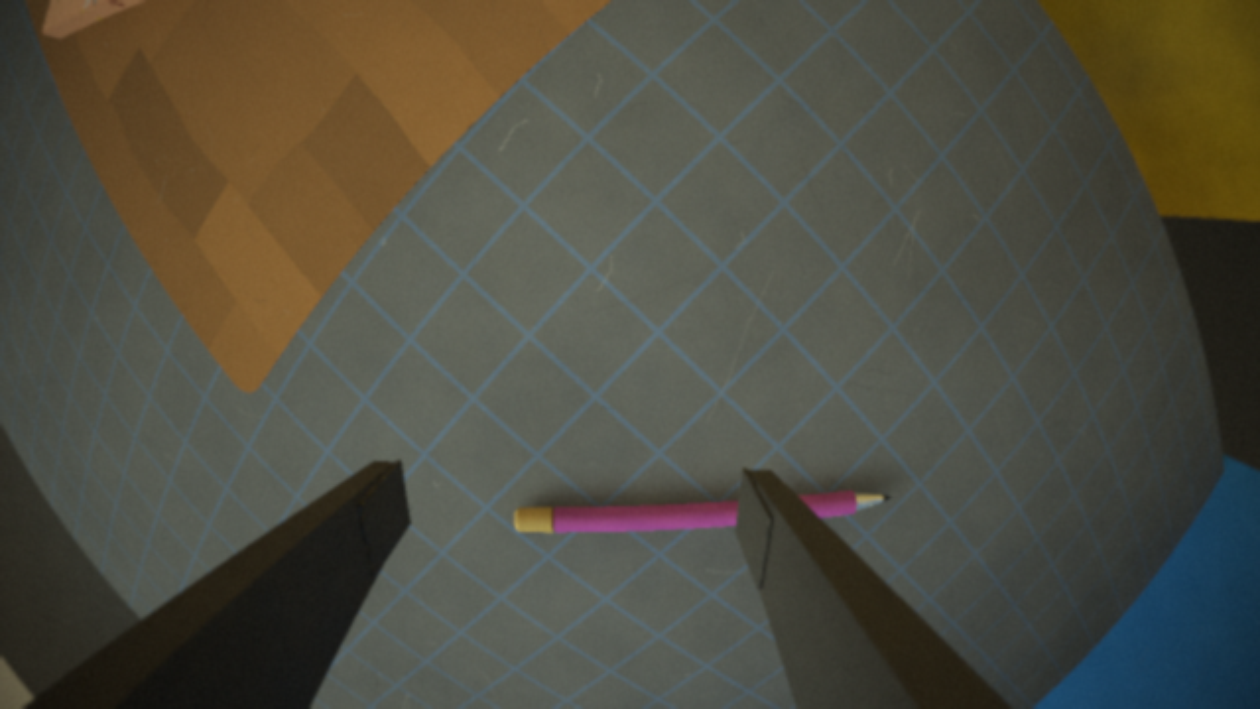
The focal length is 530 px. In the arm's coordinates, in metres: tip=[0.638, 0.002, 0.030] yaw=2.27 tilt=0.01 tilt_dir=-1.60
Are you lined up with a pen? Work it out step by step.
Pen: pixel (672, 515)
Where the gripper would land: (584, 417)
Error right in the picture ≈ 0.030 m
Error up in the picture ≈ -0.032 m
Picture right, in the arm's axes = (cos(yaw), sin(yaw)) = (cos(2.27), sin(2.27)) = (-0.644, 0.765)
Picture up, in the arm's axes = (-sin(yaw), cos(yaw)) = (-0.765, -0.644)
Move = error right · picture right + error up · picture up = 0.030 · (-0.644, 0.765) + (-0.032) · (-0.765, -0.644) = (0.005, 0.044) m
Target = tip + move = (0.638, 0.002) + (0.005, 0.044) = (0.643, 0.046) m
Distance to move = √(0.005² + 0.044²) = 0.044 m
Lined up (within 0.02 m)? 0.044 ≥ 0.02, so no
